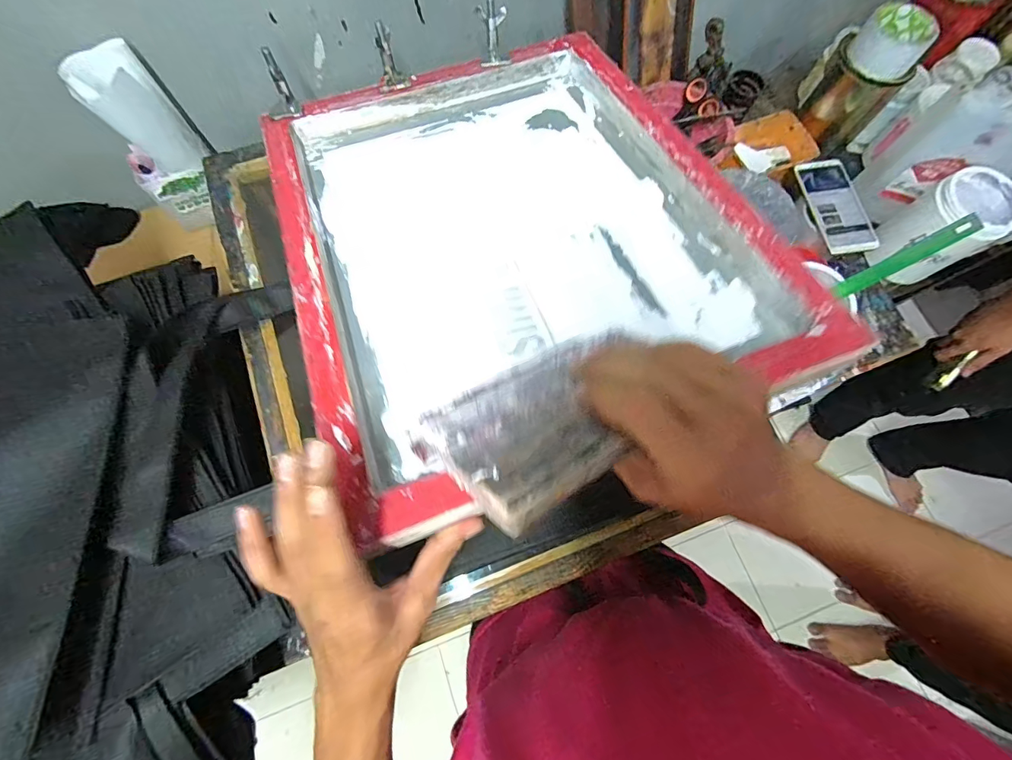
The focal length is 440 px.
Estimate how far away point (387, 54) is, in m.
0.494
